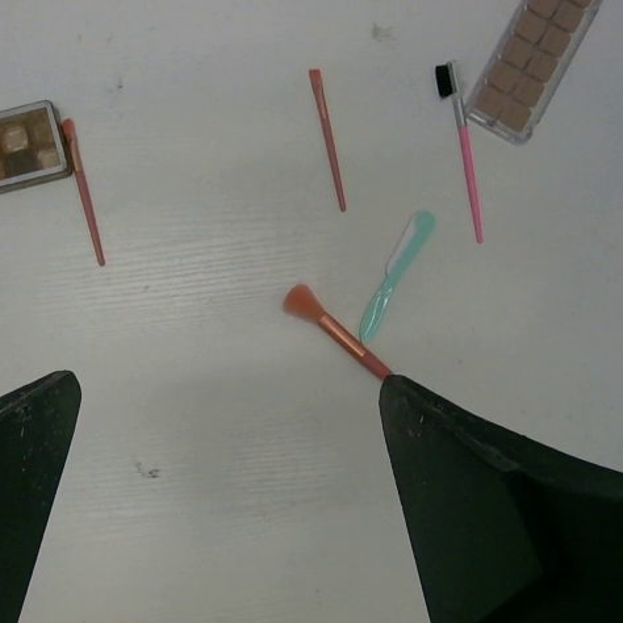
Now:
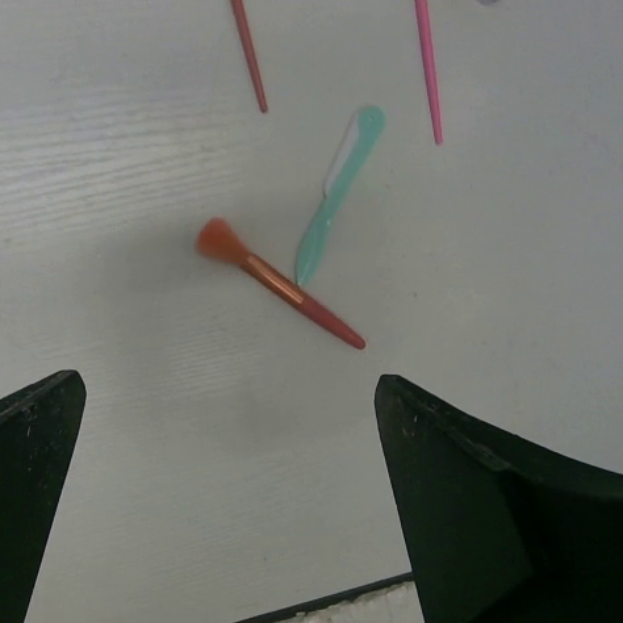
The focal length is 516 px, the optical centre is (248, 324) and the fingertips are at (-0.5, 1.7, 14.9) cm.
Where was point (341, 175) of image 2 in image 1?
[400, 260]
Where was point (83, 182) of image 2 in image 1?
[206, 250]
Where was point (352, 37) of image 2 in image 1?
[413, 163]
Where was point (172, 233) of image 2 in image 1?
[267, 293]
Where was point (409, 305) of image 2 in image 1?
[455, 370]
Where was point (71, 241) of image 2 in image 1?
[191, 292]
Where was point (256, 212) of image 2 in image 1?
[332, 282]
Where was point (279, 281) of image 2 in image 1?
[346, 337]
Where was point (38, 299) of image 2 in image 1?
[160, 333]
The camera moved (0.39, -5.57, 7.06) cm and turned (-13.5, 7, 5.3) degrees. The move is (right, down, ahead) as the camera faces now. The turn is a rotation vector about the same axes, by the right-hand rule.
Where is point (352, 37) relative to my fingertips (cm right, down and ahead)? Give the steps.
In image 1: (413, 163)
Lens distortion: small, but the shift is too small to rely on once the turn is undone
Depth ≈ 27.0 cm
Right of the camera ≈ 5.5 cm
Down from the camera ≈ -15.2 cm
From the fingertips = (right, down, depth) - fingertips = (5.5, -15.2, 27.0) - (-0.5, 1.7, 14.9) = (6.0, -16.9, 12.1) cm
Would closing now pinch that exact spot? no
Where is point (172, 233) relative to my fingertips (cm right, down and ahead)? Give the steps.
In image 1: (267, 293)
Lens distortion: small
With the camera's turn undone = (267, 293) rotated by (13.5, -7, -5.3) degrees = (194, 168)
Parallax in y = 168 - 233 = -65 px
Pixels from centre = 168 - 324 = -156 px
Depth = (focal length · move down - pixels from centre · move ahead) / parallax = (516 · (-5.57) - (-156) · 7.06) / (-65) = (-2874.12 - (-1101.36)) / (-65) = -1772.76 / (-65) = 27.3 cm
Right of the camera = (x - centre x) · depth / focal length = (172 - 248) · 27.3 / 516 = -4.0 cm
Down from the camera = (y - centre y) · depth / focal length = (233 - 324) · 27.3 / 516 = -4.8 cm
From the fingertips = (right, down, depth) - fingertips = (-4.0, -4.8, 27.3) - (-0.5, 1.7, 14.9) = (-3.5, -6.5, 12.4) cm
Would closing now pinch that exact spot? no
